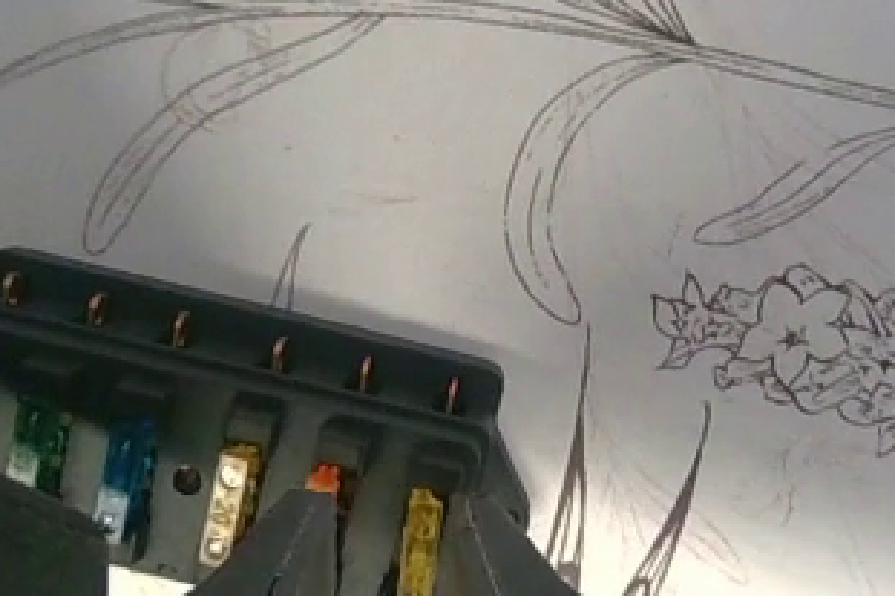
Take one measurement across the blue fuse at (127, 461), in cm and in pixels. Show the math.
Actual span ≈ 1.9 cm
Edges: (114, 540), (135, 418)
Span in pixels = √((135 − 114)² + (540 − 418)²) = 124 px
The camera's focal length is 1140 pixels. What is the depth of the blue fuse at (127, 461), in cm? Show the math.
Distance from the camera = focal length × actual span / span in pixels = 1140 × 1.9 / 124 = 17.5 cm
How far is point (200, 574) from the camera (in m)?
0.18
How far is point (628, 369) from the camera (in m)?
0.20
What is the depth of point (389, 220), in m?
0.20
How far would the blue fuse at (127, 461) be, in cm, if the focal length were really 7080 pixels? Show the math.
Distance from the camera = focal length × actual span / span in pixels = 7080 × 1.9 / 124 = 108.5 cm
